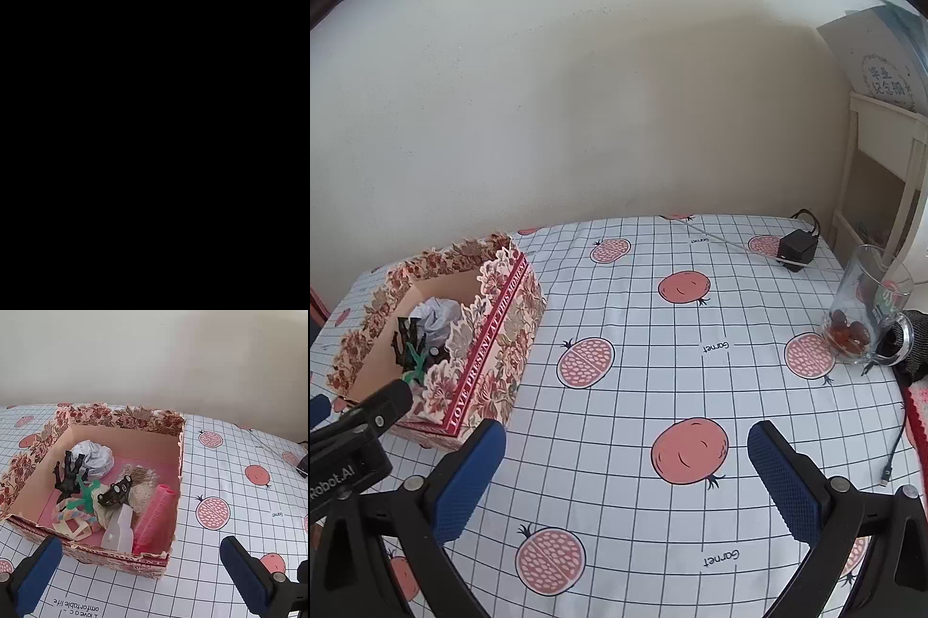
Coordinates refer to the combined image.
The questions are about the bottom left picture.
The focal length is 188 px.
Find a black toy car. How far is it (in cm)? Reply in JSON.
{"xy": [116, 493], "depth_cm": 24.8}
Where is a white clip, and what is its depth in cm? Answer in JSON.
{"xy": [120, 530], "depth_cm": 22.6}
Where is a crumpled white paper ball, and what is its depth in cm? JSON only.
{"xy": [95, 456], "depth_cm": 33.1}
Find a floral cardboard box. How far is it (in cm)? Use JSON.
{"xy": [91, 417], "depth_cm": 32.7}
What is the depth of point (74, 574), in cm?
23.9
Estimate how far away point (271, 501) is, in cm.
31.7
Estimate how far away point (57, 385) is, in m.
0.59
